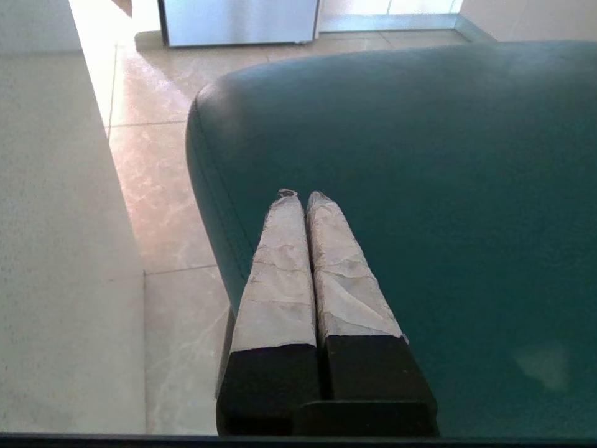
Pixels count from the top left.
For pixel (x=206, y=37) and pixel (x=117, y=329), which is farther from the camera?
pixel (x=206, y=37)
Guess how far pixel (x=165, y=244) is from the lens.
98.3 centimetres
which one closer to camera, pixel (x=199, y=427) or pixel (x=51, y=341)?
pixel (x=51, y=341)
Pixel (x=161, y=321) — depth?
83.6 centimetres
